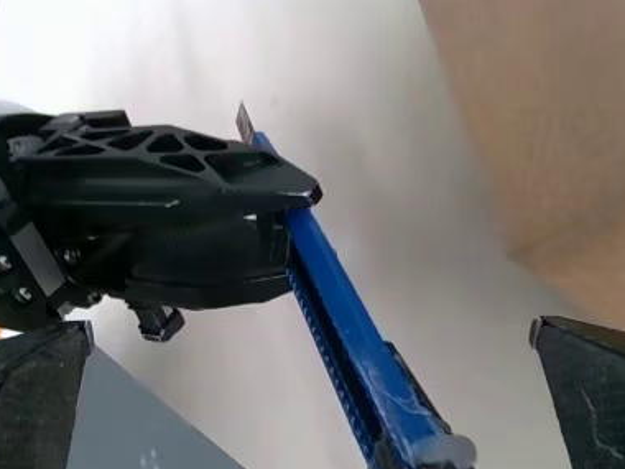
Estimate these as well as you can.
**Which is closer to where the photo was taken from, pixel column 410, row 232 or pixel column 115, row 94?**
pixel column 410, row 232

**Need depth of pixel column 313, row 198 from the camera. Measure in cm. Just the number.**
13.2

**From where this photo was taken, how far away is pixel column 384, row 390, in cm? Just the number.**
9.2

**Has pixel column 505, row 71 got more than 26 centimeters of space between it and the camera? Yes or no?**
no

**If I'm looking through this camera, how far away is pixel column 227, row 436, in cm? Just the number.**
22.8

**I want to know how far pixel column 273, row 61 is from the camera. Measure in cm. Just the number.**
28.8

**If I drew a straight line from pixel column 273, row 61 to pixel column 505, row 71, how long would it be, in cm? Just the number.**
18.2

